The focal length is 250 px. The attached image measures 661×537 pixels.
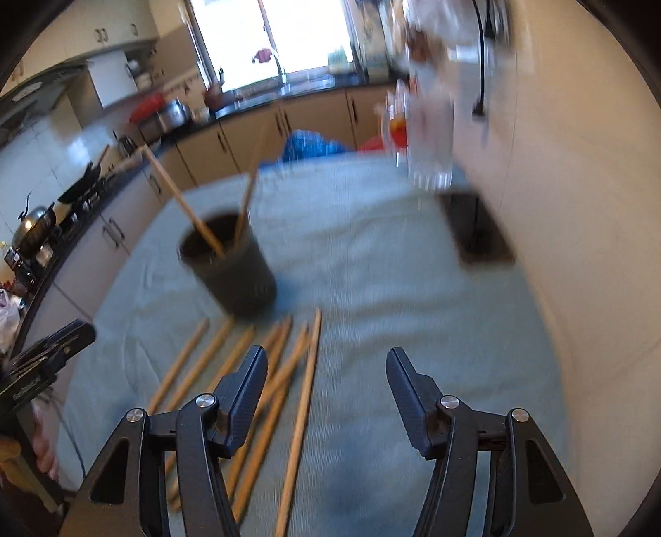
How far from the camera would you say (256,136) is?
4.060ft

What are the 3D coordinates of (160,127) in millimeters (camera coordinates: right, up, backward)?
(-1023, 978, -1093)

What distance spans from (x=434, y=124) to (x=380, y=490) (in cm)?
44.2

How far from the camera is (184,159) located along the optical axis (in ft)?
4.33

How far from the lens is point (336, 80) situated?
1152mm

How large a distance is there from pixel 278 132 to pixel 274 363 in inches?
53.97

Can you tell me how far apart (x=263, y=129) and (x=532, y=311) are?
1463mm

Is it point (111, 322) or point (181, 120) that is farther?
point (181, 120)

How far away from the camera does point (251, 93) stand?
4.687 ft

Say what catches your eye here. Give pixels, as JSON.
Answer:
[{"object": "clear glass container", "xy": [430, 136]}, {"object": "white wall", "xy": [578, 207]}]

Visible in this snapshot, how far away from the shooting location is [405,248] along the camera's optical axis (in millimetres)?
300

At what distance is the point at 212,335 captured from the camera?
27.3 centimetres

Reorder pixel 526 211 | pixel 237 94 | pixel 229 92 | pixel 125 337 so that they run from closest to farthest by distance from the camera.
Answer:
1. pixel 125 337
2. pixel 526 211
3. pixel 229 92
4. pixel 237 94

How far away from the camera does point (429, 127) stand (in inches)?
11.95

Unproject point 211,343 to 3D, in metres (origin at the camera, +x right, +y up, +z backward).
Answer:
(-0.131, -0.067, -0.265)

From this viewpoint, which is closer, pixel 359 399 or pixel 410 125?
pixel 359 399

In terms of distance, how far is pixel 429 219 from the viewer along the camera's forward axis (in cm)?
32.5

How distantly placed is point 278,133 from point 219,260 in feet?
4.34
